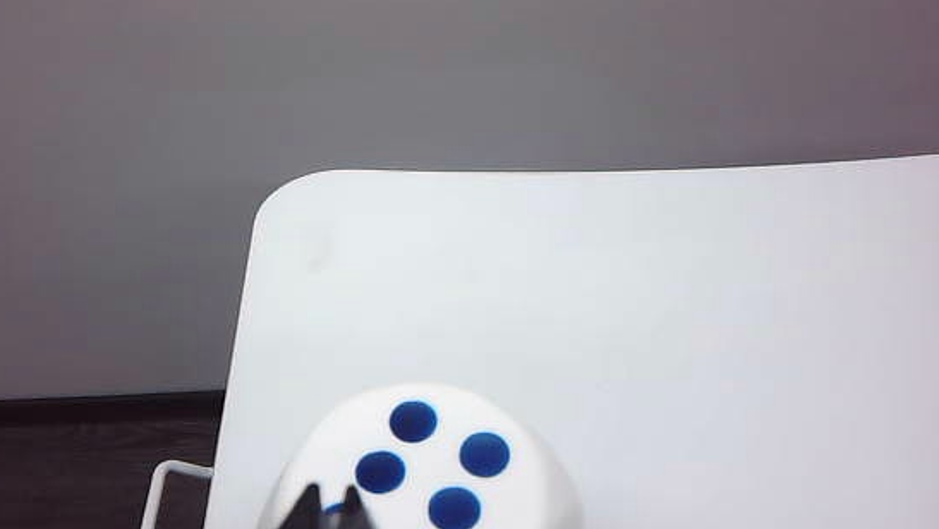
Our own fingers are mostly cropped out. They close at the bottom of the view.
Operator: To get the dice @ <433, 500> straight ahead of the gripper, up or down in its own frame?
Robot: down
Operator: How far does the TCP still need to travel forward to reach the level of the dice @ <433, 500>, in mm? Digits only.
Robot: 89
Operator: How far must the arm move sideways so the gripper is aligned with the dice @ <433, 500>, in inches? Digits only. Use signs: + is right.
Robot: 0.7
